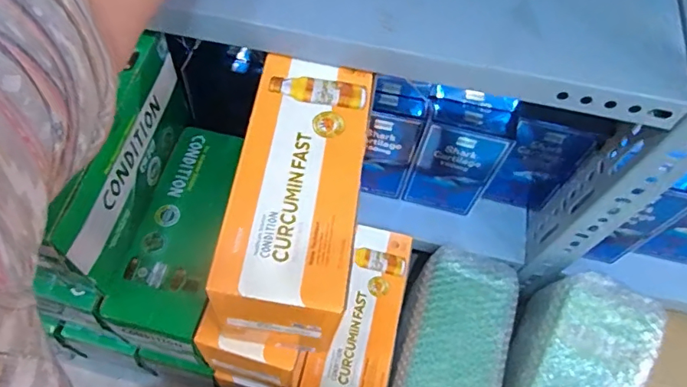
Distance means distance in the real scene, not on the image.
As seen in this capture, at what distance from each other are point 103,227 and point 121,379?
333mm

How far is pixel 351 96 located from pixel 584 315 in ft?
1.16

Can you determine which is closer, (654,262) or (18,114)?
(18,114)

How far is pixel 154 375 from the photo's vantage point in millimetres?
639

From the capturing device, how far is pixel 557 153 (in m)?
0.59

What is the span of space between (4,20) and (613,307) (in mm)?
589

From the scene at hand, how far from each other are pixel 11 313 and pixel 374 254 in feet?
1.47

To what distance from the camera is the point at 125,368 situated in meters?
0.64

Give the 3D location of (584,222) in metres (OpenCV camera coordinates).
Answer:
(0.250, 0.031, 0.546)

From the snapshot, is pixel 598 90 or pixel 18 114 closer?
pixel 18 114

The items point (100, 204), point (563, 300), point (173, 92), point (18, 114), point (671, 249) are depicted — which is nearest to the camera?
point (18, 114)

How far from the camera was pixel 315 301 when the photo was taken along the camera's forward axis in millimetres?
323

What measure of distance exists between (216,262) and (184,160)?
23.1 cm

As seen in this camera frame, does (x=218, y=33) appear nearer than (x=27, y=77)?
No

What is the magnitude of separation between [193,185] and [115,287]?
0.429 feet

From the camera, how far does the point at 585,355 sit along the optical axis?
0.54m

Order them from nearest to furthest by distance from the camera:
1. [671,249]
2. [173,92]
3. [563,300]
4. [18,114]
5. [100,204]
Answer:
[18,114]
[100,204]
[173,92]
[563,300]
[671,249]

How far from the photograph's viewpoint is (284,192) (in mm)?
361

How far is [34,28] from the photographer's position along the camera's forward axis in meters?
0.23

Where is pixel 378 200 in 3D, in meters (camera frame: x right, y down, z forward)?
(0.045, 0.010, 0.674)

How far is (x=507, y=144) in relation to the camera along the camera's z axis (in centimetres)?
54.7

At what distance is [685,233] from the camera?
0.61 m

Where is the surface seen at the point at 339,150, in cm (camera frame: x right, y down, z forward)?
(-0.5, -3.3, 38.6)
